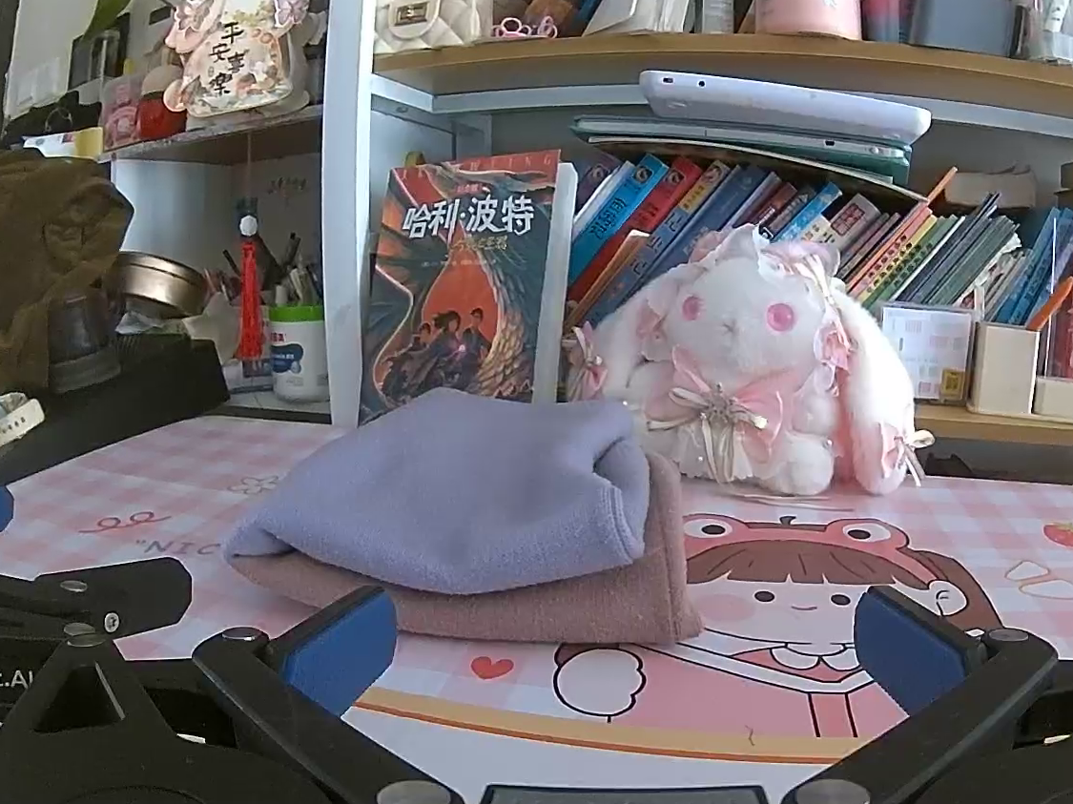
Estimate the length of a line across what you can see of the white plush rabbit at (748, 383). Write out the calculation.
Physical size ≈ 18.0 cm
Edges: (667, 271), (825, 488)
Size in the image = √((825 - 667)² + (488 - 271)²) = 268 px
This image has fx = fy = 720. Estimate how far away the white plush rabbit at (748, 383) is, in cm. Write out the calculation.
Distance = focal length × physical size / size in the image = 720 × 18.0 / 268 = 48.4 cm
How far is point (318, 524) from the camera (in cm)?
27.5
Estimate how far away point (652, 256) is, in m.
0.60
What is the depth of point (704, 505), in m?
0.44
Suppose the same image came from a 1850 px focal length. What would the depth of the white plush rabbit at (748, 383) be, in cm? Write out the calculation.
Distance = focal length × physical size / size in the image = 1850 × 18.0 / 268 = 124.3 cm
